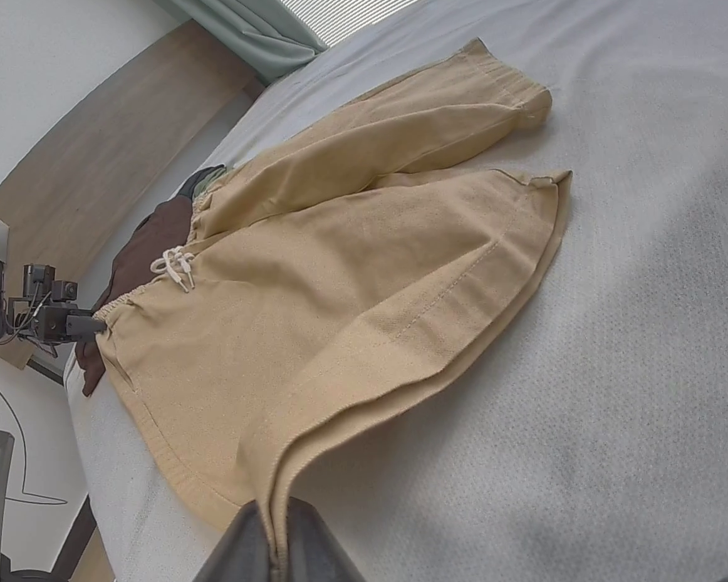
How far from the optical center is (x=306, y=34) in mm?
1103

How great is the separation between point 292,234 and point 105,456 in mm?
313

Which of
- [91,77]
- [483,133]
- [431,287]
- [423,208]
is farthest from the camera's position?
[91,77]

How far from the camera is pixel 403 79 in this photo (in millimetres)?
367

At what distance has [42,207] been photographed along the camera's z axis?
0.66m

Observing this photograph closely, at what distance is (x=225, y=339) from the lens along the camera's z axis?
0.22 metres

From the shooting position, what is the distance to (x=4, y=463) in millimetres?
222

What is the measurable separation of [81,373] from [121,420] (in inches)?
14.89

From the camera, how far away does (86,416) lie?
1.146 ft

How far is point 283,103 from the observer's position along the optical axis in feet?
2.57

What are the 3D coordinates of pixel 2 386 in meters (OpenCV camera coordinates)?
(-1.054, 0.259, 0.545)

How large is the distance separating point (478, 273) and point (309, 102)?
25.15 inches

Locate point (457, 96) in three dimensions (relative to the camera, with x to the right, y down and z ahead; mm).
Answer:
(84, -160, 258)

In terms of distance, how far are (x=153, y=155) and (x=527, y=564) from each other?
50.77 inches

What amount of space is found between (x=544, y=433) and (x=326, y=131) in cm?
34.4

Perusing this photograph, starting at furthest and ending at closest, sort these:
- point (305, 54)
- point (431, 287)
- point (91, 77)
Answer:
point (305, 54) → point (91, 77) → point (431, 287)

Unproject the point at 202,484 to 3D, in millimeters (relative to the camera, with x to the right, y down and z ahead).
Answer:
(-84, 107, 143)

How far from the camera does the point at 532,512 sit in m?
0.09

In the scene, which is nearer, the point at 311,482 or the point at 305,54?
the point at 311,482

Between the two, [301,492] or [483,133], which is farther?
[483,133]

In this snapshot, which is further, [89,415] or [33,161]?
[33,161]

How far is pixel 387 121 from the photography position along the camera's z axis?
0.24 m

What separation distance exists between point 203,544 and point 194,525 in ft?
0.05
